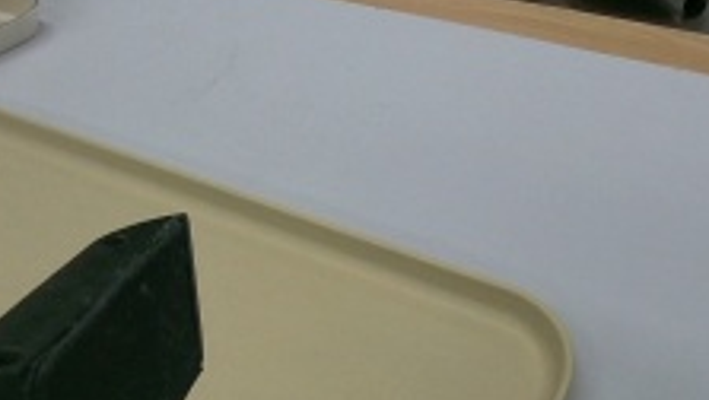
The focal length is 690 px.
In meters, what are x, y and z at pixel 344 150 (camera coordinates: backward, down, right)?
(-0.346, -0.024, -0.004)

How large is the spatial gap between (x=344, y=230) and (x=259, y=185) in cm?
6.5

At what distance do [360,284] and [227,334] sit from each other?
2.09 inches

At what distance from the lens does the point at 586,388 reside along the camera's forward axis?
0.227m

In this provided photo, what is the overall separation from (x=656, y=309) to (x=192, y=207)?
7.87 inches

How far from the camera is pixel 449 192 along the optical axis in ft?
1.030

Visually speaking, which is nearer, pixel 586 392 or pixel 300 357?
pixel 586 392

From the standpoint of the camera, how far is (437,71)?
0.400 meters

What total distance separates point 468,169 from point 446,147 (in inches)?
0.82

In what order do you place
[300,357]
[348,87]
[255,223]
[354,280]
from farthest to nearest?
[348,87] > [255,223] > [354,280] > [300,357]

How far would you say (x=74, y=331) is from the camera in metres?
0.070

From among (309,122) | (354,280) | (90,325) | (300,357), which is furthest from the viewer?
(309,122)

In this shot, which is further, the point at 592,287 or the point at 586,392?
the point at 592,287

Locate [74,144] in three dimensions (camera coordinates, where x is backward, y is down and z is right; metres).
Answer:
(-0.352, -0.027, -0.135)

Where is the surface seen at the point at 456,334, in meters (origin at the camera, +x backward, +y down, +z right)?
(-0.248, 0.049, 0.037)

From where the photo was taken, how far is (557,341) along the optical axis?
23.0cm

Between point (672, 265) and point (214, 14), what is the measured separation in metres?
0.343

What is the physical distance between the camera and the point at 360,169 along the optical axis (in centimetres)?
33.2

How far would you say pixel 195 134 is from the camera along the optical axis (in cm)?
36.7

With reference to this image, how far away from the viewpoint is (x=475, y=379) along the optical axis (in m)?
0.232

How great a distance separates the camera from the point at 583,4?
1788mm

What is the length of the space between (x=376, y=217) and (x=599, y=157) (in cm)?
11.3

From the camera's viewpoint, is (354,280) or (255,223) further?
(255,223)
